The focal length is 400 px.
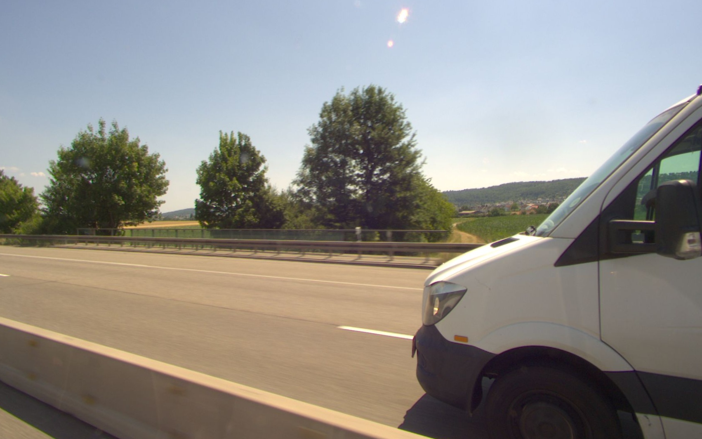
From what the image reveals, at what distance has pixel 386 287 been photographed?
9.84 metres

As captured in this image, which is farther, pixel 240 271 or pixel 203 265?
pixel 203 265

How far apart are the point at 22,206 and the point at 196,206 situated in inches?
796

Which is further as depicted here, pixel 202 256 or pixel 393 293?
pixel 202 256

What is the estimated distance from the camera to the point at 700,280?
204 centimetres

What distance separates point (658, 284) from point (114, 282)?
448 inches

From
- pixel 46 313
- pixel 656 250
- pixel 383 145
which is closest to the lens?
pixel 656 250

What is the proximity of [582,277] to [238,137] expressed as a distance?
33.1 m

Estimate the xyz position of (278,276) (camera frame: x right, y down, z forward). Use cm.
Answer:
(-215, 160, 1182)

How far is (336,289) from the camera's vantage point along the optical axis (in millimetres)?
9516

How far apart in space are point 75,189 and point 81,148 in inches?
207

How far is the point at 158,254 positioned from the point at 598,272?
2041 cm

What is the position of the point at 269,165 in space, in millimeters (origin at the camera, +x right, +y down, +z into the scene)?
(-7052, -4451, 34458)

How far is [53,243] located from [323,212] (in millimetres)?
18442

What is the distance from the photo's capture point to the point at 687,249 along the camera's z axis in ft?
6.79

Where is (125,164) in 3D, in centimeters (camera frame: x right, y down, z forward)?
(-1830, -426, 3212)

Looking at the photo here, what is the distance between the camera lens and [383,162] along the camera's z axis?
2668cm

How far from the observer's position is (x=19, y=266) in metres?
14.3

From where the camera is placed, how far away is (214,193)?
31172 millimetres

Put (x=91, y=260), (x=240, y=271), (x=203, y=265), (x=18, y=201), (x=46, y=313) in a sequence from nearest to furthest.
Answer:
(x=46, y=313) < (x=240, y=271) < (x=203, y=265) < (x=91, y=260) < (x=18, y=201)

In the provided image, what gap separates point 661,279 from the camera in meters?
2.11

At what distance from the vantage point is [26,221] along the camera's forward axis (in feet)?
128

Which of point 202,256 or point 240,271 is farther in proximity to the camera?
point 202,256
